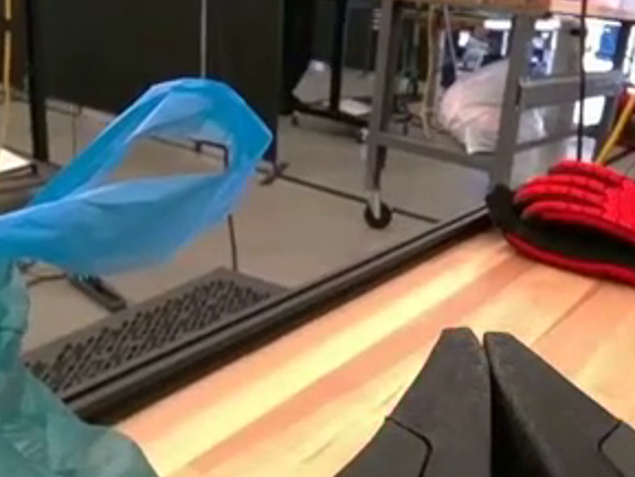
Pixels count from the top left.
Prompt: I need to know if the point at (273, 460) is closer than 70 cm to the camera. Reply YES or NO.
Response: YES.

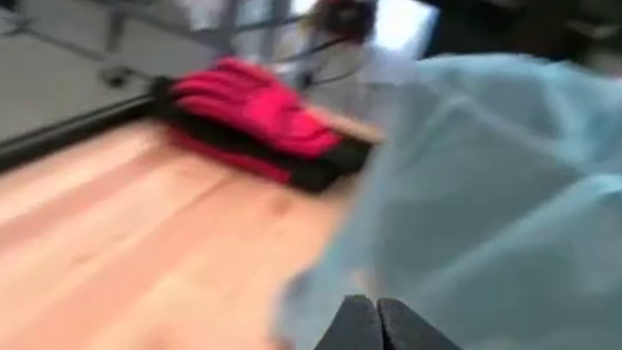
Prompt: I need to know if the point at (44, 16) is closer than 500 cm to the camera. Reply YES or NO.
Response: YES.

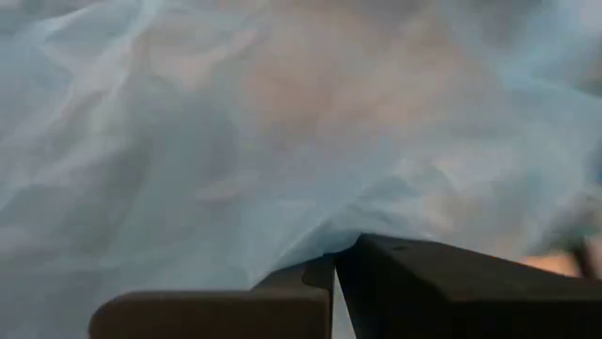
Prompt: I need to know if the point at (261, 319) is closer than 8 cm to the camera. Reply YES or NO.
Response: YES.

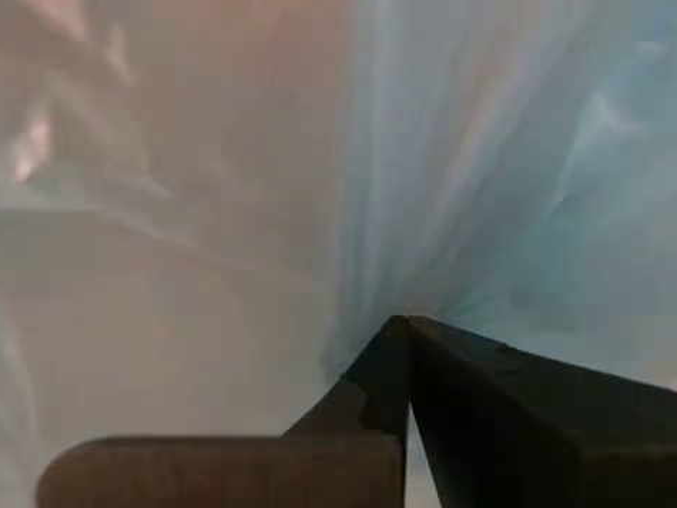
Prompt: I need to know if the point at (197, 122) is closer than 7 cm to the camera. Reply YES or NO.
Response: NO.

